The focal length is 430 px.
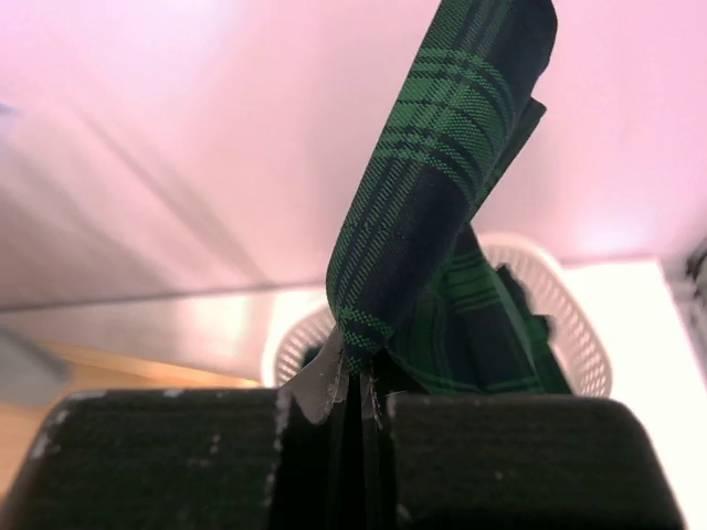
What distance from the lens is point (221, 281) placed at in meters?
0.702

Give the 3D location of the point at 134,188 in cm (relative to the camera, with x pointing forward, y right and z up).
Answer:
(50.8, -27.1, 8.9)

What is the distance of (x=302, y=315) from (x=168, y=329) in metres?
0.268

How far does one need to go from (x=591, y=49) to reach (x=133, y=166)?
463 millimetres

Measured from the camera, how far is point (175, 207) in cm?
53.7

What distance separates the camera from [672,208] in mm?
502

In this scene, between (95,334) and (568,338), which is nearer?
(568,338)

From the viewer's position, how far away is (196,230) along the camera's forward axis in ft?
1.903

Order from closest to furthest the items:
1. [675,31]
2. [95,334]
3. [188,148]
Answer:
[675,31]
[188,148]
[95,334]

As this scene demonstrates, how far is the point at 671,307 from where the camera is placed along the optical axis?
1.729 feet

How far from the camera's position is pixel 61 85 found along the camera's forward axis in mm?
383

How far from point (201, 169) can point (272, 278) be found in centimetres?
25.3

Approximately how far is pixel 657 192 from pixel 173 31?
1.697 ft

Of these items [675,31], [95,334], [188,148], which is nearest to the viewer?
[675,31]

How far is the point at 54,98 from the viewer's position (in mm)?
398

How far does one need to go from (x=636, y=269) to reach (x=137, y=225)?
26.39 inches

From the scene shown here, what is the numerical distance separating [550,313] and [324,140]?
32.4 centimetres

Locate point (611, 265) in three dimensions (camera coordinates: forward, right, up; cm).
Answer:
(56.7, 33.6, -0.4)

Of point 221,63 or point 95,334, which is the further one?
point 95,334

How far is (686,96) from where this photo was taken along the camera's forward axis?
0.373m

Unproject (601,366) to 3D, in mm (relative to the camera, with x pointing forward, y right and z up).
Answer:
(456, 260, -112)

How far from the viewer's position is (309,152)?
44.9cm
